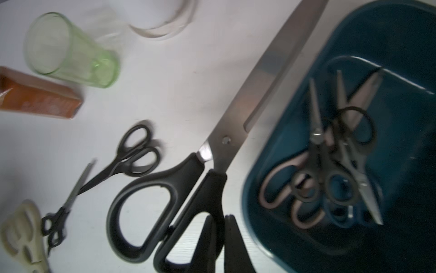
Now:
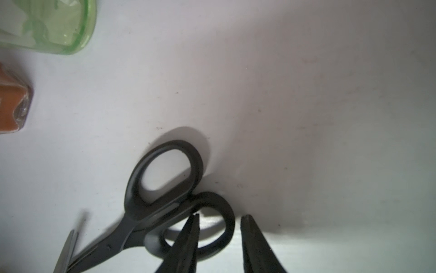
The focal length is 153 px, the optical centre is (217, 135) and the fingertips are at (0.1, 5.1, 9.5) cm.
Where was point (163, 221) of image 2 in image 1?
[131, 157]
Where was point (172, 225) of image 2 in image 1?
[135, 160]
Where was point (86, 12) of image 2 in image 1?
[115, 73]
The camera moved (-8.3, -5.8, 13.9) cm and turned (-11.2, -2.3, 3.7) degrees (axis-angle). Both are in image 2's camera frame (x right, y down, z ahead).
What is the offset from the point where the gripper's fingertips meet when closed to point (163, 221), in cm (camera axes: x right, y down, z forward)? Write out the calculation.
Same point in image 1: (131, 157)
Lens distortion: small
With the camera's turn undone = (131, 157) rotated by (11.2, 2.3, -3.7) degrees = (140, 132)
Parallax in y = 132 - 221 = -89 px
Pixels from centre = 132 - 135 = -3 px
Depth = (focal length · move down - pixels from centre · move ahead) / parallax = (153 · (-5.8) - (-3) · 13.9) / (-89) = (-887.4 - (-41.7)) / (-89) = -845.7 / (-89) = 9.5 cm
Right of the camera ≈ -3.4 cm
Down from the camera ≈ 4.9 cm
Offset = (right, down, depth) - fingertips = (-3.4, 4.9, 9.5) - (0.1, 5.1, 9.5) = (-3.5, -0.2, 0.0) cm
Would the fingertips close on that exact spot? maybe
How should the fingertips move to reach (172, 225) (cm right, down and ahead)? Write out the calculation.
Same point in image 1: (135, 160)
Lens distortion: small
With the camera's turn undone = (135, 160) rotated by (11.2, 2.3, -3.7) degrees = (145, 135)
Parallax in y = 135 - 225 = -90 px
Pixels from centre = 135 - 135 = 0 px
Depth = (focal length · move down - pixels from centre · move ahead) / parallax = (153 · (-5.8) - 0 · 13.9) / (-90) = (-887.4 - 0) / (-90) = -887.4 / (-90) = 9.9 cm
Right of the camera ≈ -2.9 cm
Down from the camera ≈ 5.4 cm
Offset = (right, down, depth) - fingertips = (-2.9, 5.4, 9.9) - (0.1, 5.1, 9.5) = (-3.0, 0.3, 0.4) cm
Would the fingertips close on that exact spot? maybe
